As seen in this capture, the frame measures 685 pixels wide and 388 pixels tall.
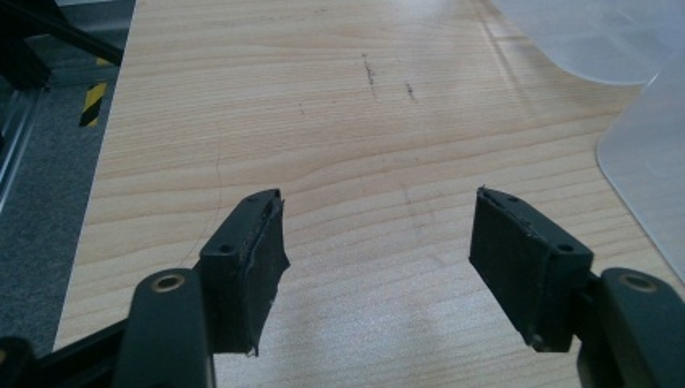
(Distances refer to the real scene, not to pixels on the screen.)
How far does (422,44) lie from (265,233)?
18.9 centimetres

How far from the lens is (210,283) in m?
0.069

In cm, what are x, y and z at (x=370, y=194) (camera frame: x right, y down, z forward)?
(1.4, 0.1, 16.0)

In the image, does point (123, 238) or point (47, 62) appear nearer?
point (123, 238)

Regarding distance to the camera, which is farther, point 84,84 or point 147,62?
point 84,84

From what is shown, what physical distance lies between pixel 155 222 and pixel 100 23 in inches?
56.69

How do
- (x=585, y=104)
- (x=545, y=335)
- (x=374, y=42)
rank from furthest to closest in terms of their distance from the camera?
(x=374, y=42) → (x=585, y=104) → (x=545, y=335)

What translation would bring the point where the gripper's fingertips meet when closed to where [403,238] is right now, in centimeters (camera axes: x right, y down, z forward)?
(1.6, 1.2, 3.6)

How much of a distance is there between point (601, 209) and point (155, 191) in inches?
8.01

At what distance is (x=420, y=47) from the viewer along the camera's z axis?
0.221 metres

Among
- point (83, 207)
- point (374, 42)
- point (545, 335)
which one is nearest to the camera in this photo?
point (545, 335)

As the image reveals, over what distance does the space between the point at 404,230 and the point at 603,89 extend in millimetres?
154

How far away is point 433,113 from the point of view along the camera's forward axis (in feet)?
0.620

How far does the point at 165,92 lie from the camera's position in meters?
0.198

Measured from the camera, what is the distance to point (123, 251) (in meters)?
0.145

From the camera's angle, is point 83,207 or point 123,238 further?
point 83,207

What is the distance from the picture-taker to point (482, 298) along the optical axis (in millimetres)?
134

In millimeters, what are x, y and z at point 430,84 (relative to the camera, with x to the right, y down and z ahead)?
(52, -63, 202)

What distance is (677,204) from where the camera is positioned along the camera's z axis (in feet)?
0.463

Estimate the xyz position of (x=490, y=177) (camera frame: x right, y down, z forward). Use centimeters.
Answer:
(7.1, -0.8, 16.6)

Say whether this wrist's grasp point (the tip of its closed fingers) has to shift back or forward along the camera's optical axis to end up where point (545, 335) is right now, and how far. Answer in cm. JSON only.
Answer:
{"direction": "back", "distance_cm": 3.8}

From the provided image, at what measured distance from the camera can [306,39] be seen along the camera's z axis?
8.86 inches

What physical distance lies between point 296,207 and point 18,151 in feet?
3.980

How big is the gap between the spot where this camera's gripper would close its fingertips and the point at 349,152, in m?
0.067

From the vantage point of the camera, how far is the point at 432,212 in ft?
0.509

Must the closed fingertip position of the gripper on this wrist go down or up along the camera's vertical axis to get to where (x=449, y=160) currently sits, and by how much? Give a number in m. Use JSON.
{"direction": "up", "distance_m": 0.023}

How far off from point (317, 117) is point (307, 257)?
0.263ft
